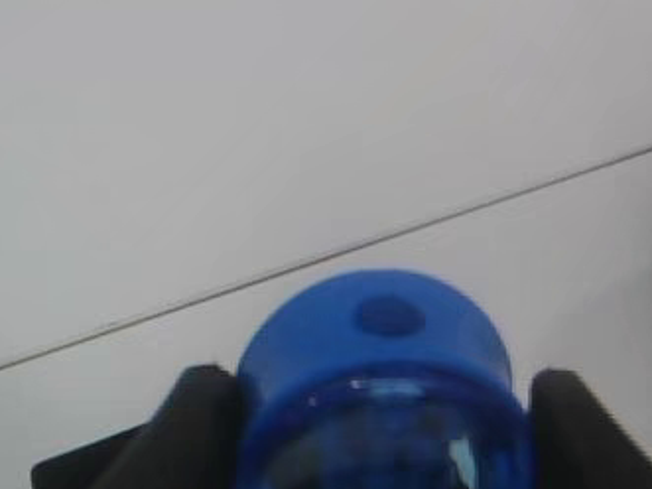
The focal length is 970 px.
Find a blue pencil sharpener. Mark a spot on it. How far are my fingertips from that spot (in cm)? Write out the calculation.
Where the fingertips would meet: at (383, 441), depth ≈ 12.0 cm
Blue pencil sharpener: at (387, 450), depth ≈ 10.4 cm
Ahead = object depth − fingertip depth = 10.4 − 12.0 = -1.6 cm
Right of the fingertips ≈ 0.0 cm
Down from the fingertips ≈ -0.3 cm
Total distance = √(ahead² + right² + down²) = √((-1.6)² + 0.0² + (-0.3)²) = 1.6 cm
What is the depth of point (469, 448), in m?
0.105
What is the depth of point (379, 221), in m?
0.328
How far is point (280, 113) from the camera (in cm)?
35.2
